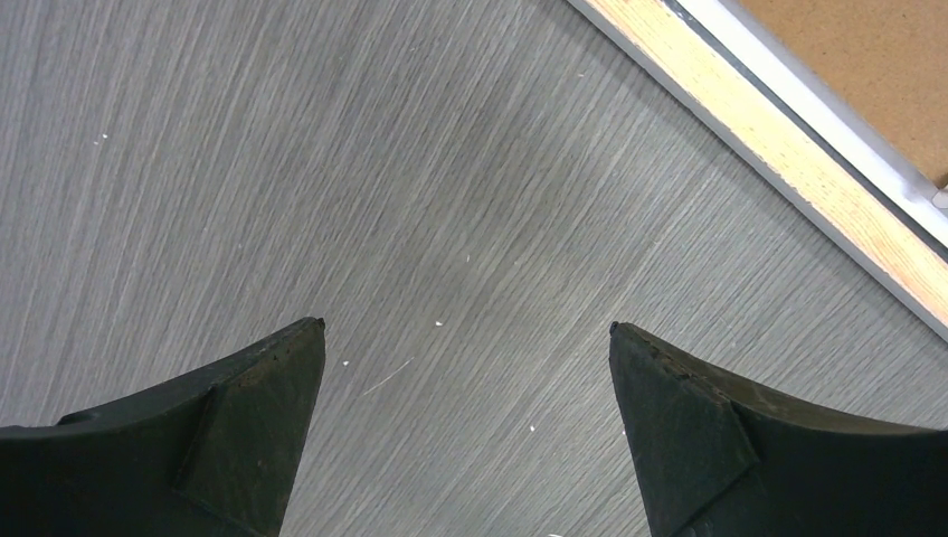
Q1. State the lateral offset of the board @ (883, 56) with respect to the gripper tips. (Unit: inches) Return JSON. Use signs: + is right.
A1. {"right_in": 5.7}

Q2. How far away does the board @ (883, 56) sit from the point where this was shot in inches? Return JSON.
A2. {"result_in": 6.5}

